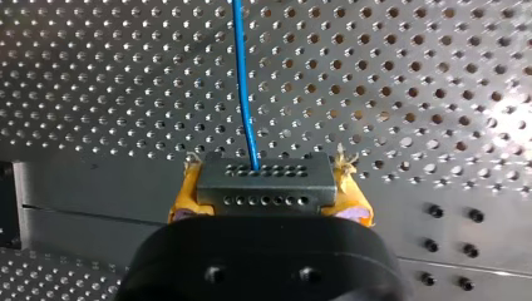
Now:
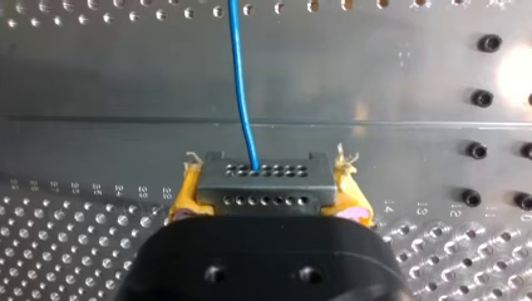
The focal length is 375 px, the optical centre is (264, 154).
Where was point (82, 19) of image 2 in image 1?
[149, 153]
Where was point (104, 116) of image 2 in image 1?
[157, 221]
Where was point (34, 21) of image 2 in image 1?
[112, 150]
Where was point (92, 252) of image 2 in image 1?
out of view
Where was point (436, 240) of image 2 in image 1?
out of view
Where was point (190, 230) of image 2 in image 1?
on the gripper
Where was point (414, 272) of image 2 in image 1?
out of view
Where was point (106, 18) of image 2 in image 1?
[168, 155]
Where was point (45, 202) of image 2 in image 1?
[101, 278]
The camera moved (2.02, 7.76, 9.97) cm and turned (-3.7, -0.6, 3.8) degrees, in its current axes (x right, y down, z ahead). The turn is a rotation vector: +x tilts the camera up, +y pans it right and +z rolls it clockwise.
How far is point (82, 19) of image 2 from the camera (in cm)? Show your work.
Match in image 1: (149, 153)
Lens distortion: small
Without the rotation = (149, 153) rotated by (3.7, 0.6, -3.8) degrees = (152, 136)
Parallax in y = 136 − 19 = 117 px
Pixels from centre = 136 − 154 = -18 px
Depth = (focal length × move down − pixels from centre × move ahead) ÷ parallax = (375 × 7.76 − (-18) × 9.97) ÷ 117 = (2910 − (-179.46)) ÷ 117 = 3089.46 ÷ 117 = 26.4 cm
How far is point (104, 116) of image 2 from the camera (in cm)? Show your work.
Match in image 1: (157, 221)
Lens distortion: small
Without the rotation = (157, 221) rotated by (3.7, 0.6, -3.8) degrees = (166, 203)
Parallax in y = 203 − 116 = 87 px
Pixels from centre = 203 − 154 = 49 px
Depth = (focal length × move down − pixels from centre × move ahead) ÷ parallax = (375 × 7.76 − 49 × 9.97) ÷ 87 = (2910 − 488.53) ÷ 87 = 2421.47 ÷ 87 = 27.8 cm
